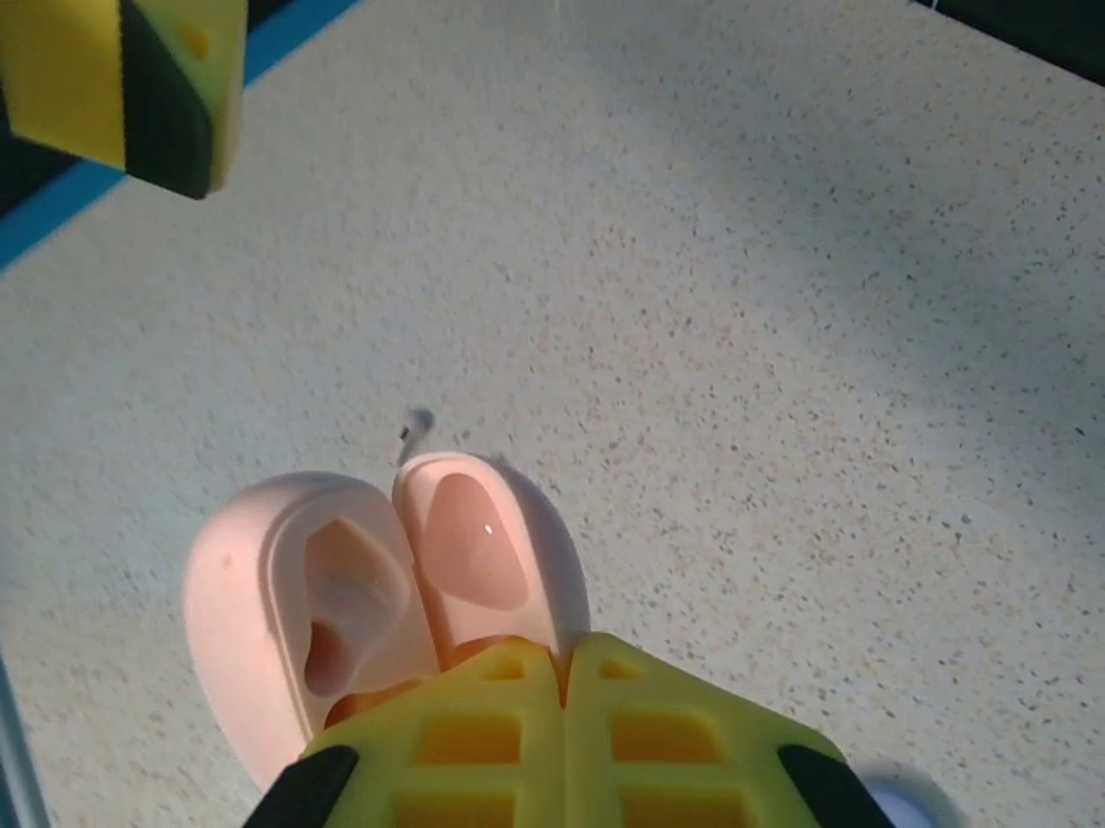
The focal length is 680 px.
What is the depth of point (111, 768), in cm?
35.7
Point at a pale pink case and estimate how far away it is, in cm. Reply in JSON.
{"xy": [332, 595], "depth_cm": 8.7}
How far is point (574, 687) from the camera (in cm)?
7.5
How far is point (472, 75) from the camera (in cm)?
50.6
